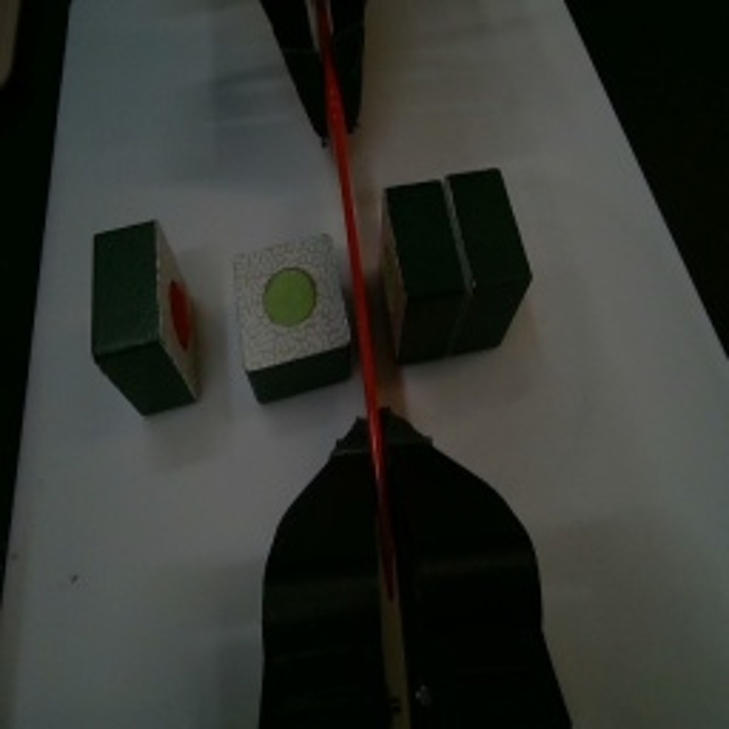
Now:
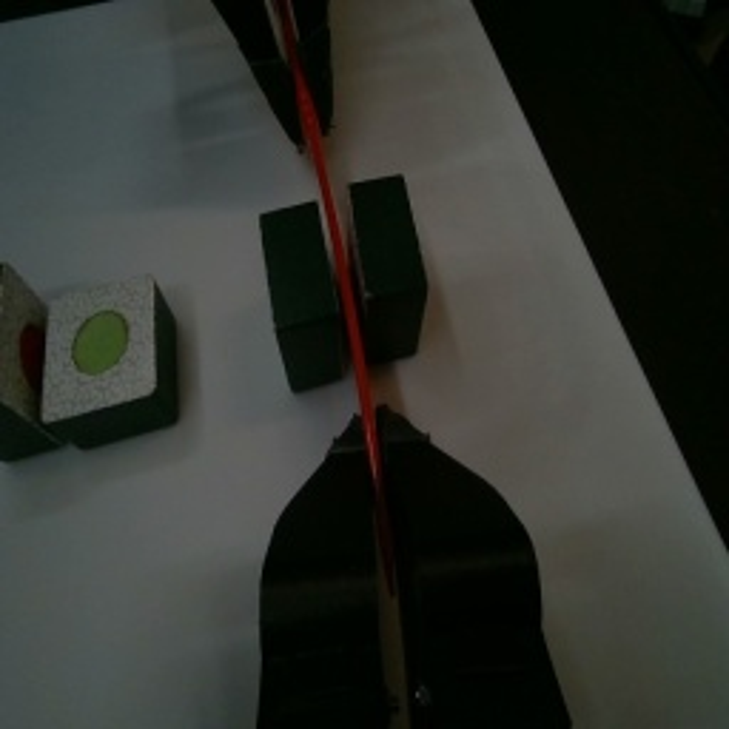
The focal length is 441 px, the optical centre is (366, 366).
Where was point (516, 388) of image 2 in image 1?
[619, 403]
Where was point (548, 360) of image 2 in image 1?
[651, 377]
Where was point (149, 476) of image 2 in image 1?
[253, 459]
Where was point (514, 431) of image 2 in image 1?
[617, 446]
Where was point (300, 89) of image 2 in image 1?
moved
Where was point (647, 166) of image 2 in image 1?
out of view
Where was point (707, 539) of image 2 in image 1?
out of view
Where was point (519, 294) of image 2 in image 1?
[620, 309]
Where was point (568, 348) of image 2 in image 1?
[672, 368]
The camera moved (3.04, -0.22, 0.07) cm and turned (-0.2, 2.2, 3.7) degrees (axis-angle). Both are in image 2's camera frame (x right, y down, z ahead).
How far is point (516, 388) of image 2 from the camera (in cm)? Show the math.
Match in image 1: (619, 403)
Lens distortion: small, but non-square pixels can throw off triangulation
Depth ≈ 15.8 cm
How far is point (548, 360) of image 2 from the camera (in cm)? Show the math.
Match in image 1: (651, 377)
Lens distortion: small
Without the rotation = (651, 377) rotated by (0.2, -2.2, -3.7) degrees = (628, 358)
Parallax in x = 628 − 548 = 80 px
Pixels from centre = 628 − 366 = 262 px
Depth = (focal length × move right − pixels from centre × move ahead) / parallax = (441 × 3.04 − 262 × 0.07) / 80 = (1340.64 − 18.34) / 80 = 1322.3 / 80 = 16.5 cm
